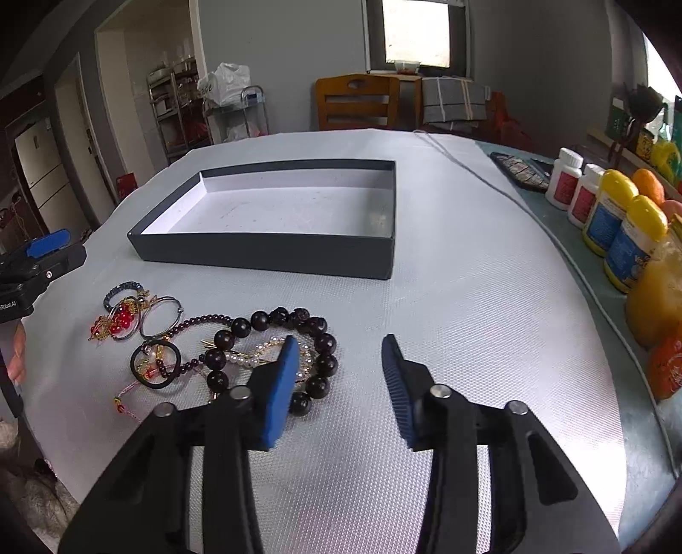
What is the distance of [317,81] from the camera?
3.350 feet

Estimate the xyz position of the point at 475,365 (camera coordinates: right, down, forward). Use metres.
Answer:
(0.091, 0.057, 0.150)

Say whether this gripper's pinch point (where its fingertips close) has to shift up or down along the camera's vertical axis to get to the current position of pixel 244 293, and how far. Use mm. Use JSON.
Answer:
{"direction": "up", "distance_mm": 25}

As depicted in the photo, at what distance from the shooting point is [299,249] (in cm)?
20.1

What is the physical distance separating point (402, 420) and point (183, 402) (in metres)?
0.146

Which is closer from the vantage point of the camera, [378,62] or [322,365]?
[322,365]

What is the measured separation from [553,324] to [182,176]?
0.661 m

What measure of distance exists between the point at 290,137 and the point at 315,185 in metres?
0.333

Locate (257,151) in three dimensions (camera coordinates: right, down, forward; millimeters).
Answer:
(-179, -286, 515)

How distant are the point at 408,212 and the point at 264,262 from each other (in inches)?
6.58

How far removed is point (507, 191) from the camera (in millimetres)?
320

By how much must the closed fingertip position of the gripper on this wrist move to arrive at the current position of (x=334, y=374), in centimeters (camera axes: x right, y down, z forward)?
(-0.3, 2.0, 2.1)

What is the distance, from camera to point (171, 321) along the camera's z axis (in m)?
0.193

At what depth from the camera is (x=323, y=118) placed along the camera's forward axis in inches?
45.19

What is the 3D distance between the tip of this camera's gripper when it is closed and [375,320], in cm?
6.0

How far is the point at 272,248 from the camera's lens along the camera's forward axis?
8.12 inches

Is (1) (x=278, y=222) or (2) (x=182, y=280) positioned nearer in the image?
(2) (x=182, y=280)

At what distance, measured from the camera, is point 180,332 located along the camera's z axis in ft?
0.602

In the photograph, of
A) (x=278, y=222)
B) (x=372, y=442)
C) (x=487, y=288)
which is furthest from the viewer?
(x=278, y=222)

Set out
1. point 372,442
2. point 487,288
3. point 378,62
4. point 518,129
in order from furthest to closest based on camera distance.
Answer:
point 378,62 > point 518,129 > point 487,288 > point 372,442

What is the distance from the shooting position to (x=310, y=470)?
113mm

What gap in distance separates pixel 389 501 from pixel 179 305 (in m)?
0.216

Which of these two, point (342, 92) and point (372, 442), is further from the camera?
point (342, 92)

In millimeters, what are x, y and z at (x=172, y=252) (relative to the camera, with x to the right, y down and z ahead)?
(-173, -28, 236)

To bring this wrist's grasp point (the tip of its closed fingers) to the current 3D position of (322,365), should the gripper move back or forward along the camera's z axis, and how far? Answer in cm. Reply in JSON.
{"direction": "forward", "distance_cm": 2.0}

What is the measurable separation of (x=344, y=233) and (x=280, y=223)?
0.242 feet

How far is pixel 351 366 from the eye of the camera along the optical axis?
159mm
